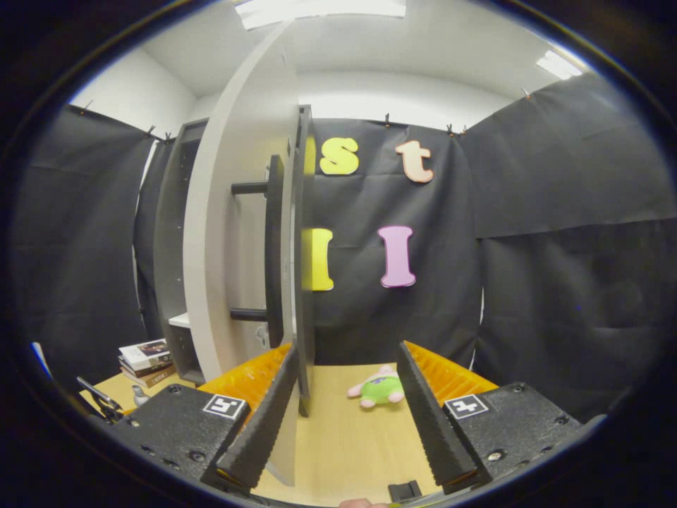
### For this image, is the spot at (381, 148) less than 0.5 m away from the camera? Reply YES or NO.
NO

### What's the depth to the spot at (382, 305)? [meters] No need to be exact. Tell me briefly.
1.06 m or so.

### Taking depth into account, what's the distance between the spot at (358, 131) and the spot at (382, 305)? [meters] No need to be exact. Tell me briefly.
Around 1.08 m.

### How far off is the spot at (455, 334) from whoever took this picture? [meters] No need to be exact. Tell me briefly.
Approximately 1.03 m.

